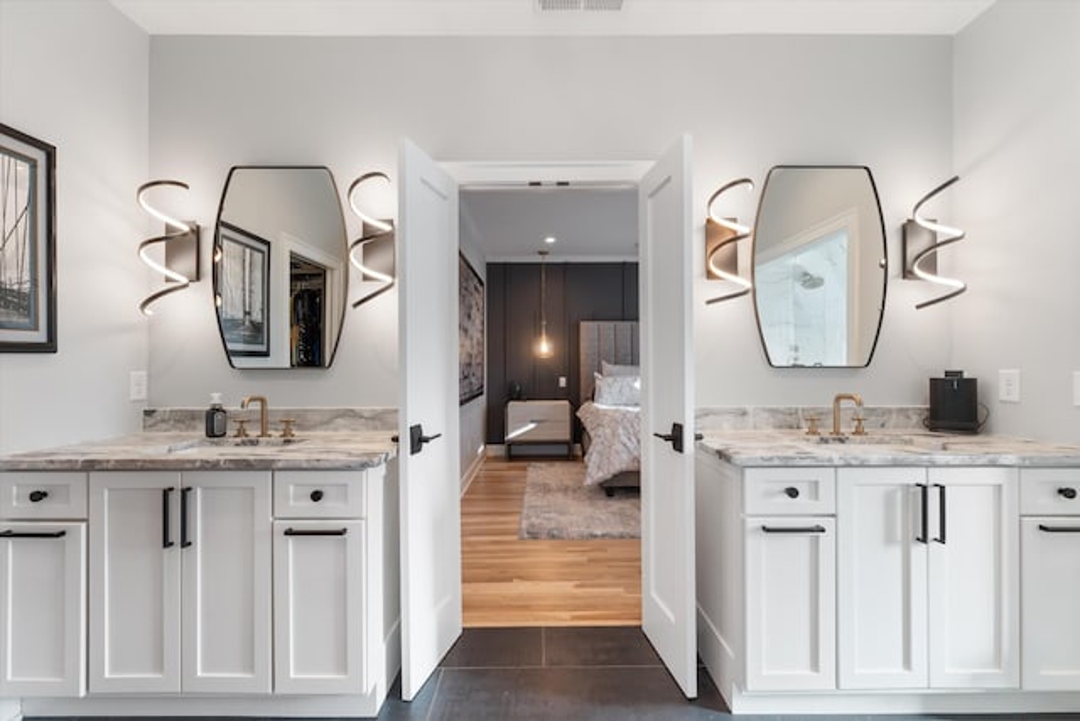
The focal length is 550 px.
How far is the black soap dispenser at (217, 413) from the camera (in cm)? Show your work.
Edges: (216, 392), (216, 438)
True span ≈ 20.2 cm
Span in the image = 438 - 392 = 46 px
Distance from the camera = focal length * true span / span in the image = 550 * 20.2 / 46 = 241.5 cm
